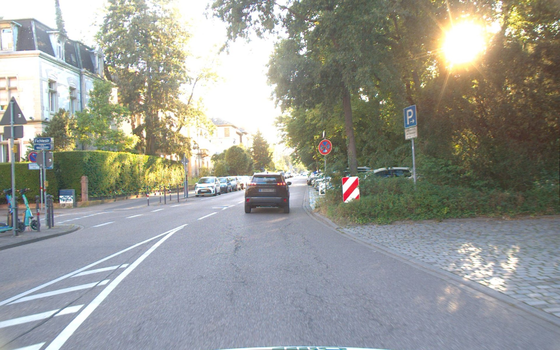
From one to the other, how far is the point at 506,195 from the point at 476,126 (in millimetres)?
3075

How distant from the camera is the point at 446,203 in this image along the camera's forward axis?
13920 millimetres

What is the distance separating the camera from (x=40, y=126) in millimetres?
34084

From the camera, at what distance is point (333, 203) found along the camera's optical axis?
52.5 ft

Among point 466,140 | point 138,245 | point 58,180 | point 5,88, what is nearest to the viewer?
point 138,245

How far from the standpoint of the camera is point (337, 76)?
1449cm

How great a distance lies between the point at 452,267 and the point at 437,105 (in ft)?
26.0

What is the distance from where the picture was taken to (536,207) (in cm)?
1377

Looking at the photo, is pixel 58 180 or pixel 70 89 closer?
pixel 58 180

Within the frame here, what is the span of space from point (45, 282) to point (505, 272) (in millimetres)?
6880

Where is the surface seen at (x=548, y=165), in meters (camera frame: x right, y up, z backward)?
(7.70, 0.20, -13.73)

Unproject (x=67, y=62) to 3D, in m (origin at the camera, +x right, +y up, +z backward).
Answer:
(-17.99, 8.65, -39.08)

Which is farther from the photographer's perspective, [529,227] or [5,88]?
[5,88]

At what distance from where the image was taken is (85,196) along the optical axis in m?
28.1

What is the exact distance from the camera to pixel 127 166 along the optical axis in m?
34.8

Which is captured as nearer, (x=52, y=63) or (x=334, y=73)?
(x=334, y=73)

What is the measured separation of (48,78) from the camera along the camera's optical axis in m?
35.5

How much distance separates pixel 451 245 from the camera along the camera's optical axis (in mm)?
9688

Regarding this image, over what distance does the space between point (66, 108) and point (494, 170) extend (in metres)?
34.2

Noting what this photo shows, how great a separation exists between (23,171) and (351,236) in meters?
23.3

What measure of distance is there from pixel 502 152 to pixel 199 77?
43307mm

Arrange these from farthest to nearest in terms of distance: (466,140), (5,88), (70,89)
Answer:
(70,89)
(5,88)
(466,140)

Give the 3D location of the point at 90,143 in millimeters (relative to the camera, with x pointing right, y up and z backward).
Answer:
(-15453, 2219, -37588)
